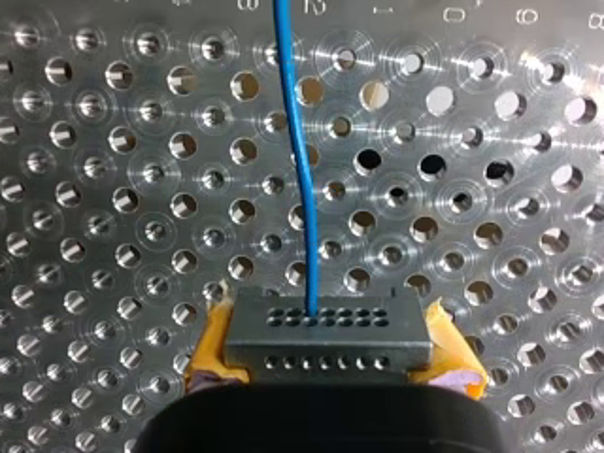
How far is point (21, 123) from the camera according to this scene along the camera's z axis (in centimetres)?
19.1

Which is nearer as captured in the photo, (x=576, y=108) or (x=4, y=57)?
(x=576, y=108)

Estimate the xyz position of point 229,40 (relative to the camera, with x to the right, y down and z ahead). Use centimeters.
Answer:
(-2.2, -5.6, 17.4)

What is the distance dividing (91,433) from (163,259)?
82 mm

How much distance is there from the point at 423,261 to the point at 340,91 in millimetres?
61

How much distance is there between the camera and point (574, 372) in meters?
0.189

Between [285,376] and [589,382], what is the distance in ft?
0.418

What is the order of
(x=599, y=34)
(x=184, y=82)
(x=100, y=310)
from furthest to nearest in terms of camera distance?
(x=100, y=310)
(x=184, y=82)
(x=599, y=34)

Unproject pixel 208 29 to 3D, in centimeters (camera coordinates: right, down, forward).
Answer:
(-2.8, -5.9, 17.4)

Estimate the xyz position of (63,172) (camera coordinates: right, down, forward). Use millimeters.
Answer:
(-80, -18, 194)

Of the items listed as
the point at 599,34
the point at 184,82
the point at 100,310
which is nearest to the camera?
the point at 599,34

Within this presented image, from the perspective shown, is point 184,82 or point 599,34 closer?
point 599,34

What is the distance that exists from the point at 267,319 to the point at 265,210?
0.074 meters

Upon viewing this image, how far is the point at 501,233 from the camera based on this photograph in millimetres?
179

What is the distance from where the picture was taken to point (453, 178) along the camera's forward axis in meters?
0.176

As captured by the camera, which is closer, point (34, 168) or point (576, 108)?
point (576, 108)

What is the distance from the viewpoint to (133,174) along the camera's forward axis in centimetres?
19.1

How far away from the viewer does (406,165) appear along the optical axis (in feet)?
0.581

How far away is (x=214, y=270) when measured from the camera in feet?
0.645

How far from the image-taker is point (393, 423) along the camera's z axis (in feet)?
0.246

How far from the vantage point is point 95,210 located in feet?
0.645

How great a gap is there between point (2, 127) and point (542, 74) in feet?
0.563

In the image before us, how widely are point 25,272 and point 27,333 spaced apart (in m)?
0.024
